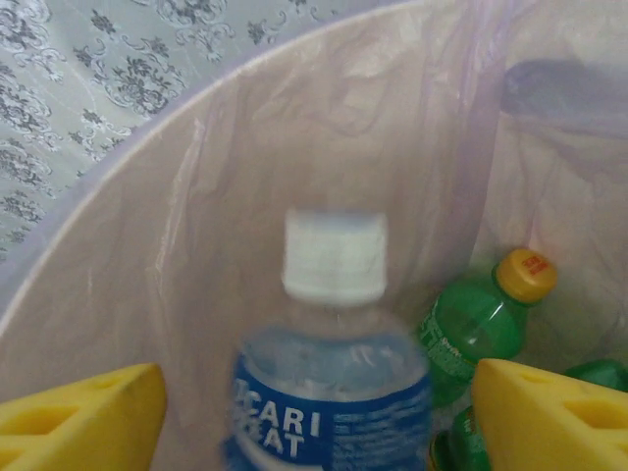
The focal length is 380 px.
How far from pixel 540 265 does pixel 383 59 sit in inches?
5.80

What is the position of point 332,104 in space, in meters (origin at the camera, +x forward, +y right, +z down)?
(0.155, 0.007, -0.053)

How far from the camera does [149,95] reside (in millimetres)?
265

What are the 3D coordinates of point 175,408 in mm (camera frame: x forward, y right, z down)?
(155, -57, 71)

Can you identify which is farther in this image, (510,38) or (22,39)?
(22,39)

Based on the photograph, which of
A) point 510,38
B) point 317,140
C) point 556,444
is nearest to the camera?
point 556,444

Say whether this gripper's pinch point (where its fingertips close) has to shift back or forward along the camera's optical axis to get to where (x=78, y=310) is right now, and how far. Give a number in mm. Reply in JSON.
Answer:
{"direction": "forward", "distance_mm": 19}

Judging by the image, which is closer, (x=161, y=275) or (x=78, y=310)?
(x=78, y=310)

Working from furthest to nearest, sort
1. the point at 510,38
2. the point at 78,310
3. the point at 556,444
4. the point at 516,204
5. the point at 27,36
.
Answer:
the point at 27,36 > the point at 516,204 > the point at 510,38 > the point at 78,310 > the point at 556,444

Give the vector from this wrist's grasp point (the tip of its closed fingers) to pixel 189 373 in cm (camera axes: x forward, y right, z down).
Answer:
(7.2, -5.6, 2.4)

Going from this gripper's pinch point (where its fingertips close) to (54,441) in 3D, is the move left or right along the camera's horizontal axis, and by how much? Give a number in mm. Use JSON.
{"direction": "left", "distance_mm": 41}

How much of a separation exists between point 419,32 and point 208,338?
0.503 ft

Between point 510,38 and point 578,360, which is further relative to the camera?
point 578,360

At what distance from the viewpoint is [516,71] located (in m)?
0.15

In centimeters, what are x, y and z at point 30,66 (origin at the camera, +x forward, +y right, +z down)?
(25.1, -18.8, -11.2)

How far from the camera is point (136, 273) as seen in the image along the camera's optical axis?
0.13 metres

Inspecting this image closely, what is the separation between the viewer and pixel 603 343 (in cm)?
22.5

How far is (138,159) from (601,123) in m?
0.17

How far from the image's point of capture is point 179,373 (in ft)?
0.52

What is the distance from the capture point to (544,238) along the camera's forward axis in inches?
8.43

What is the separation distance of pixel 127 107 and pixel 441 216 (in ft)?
0.76

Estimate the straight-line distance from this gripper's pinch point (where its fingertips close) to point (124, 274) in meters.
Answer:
0.07

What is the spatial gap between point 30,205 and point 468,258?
43.2cm

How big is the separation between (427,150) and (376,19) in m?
0.07

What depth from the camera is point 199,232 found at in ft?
0.48

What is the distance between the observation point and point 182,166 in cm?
13.0

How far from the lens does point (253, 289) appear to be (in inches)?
7.89
